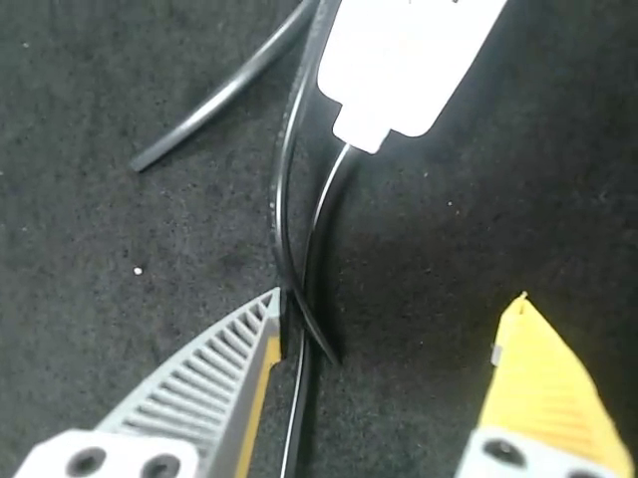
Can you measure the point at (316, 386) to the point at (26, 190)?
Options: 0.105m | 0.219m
0.105m
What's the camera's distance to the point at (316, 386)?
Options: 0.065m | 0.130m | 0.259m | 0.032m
0.130m
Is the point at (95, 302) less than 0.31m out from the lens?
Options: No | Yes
Yes
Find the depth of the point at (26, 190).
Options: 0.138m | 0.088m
0.138m
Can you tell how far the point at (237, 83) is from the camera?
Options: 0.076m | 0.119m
0.119m
